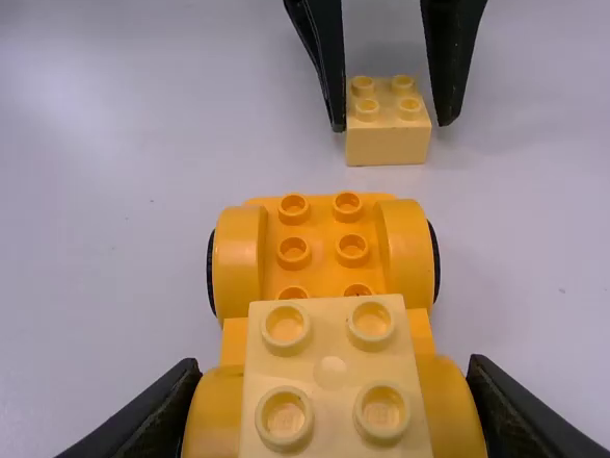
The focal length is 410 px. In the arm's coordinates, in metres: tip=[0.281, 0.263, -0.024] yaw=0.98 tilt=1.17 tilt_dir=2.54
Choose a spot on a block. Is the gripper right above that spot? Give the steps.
Block: pixel (389, 125)
Spot straight below the gripper: (336, 381)
Gap right in the image ≈ 0.020 m
Gap up in the image ≈ 0.095 m
Image right, in the arm's axes = (cos(yaw), sin(yaw)) = (cos(0.98), sin(0.98)) = (0.557, 0.830)
Image up, in the arm's axes = (-sin(yaw), cos(yaw)) = (-0.830, 0.557)
Move = gap right × image right + gap up × image up = 0.020 × (0.557, 0.830) + 0.095 × (-0.830, 0.557) = (-0.068, 0.070) m
Goal = tip + move = (0.281, 0.263) + (-0.068, 0.070) = (0.213, 0.333) m
Length of the move = √((-0.068)² + 0.070²) = 0.098 m
Lined up (within 0.02 m)? 0.098 ≥ 0.02, so no
